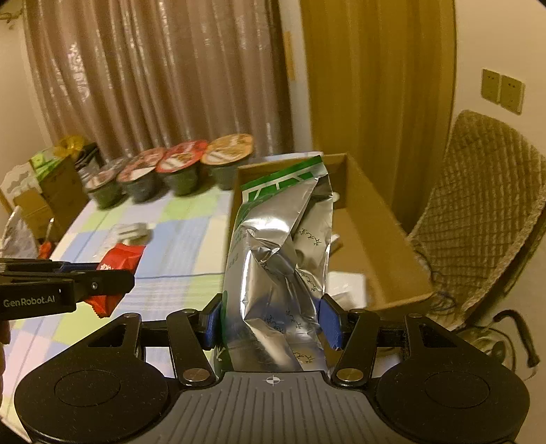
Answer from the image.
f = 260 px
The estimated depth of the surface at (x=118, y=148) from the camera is 1560 millimeters.
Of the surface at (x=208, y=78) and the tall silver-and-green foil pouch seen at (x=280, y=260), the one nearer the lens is the tall silver-and-green foil pouch seen at (x=280, y=260).
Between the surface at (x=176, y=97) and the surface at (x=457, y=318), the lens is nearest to the surface at (x=457, y=318).
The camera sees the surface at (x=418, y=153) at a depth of 795 millimeters.
